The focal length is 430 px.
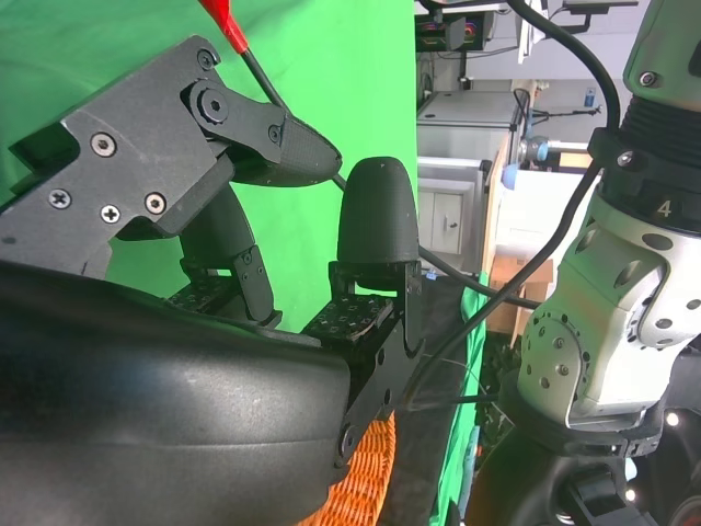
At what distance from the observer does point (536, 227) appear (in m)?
2.390

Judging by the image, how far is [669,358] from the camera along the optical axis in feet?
0.653

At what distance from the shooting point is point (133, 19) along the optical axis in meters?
0.205

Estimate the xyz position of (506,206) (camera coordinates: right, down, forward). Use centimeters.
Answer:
(82.5, -30.2, 232.7)

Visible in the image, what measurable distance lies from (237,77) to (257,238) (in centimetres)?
10.9

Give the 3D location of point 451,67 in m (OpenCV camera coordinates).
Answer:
(0.767, -1.552, 3.381)

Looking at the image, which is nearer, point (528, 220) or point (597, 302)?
point (597, 302)

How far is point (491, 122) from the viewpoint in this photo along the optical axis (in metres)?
2.382

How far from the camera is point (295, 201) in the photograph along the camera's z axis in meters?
0.359

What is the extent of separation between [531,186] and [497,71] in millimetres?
1473

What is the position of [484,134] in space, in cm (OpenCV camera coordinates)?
(69.7, -69.0, 229.5)

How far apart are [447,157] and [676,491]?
3914 millimetres

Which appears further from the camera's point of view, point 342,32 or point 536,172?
point 536,172

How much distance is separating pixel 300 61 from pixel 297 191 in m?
0.103

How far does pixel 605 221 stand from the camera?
0.193 metres

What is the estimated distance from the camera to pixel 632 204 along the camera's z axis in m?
0.181

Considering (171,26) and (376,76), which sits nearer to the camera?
(171,26)

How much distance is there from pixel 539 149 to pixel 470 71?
111.5cm

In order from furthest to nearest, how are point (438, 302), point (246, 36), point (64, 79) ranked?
point (438, 302) > point (246, 36) > point (64, 79)

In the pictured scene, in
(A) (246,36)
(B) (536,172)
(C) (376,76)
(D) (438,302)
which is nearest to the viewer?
(A) (246,36)

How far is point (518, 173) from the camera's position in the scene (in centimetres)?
230.1

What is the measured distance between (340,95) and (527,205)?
217.0cm

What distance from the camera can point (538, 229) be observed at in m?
2.389
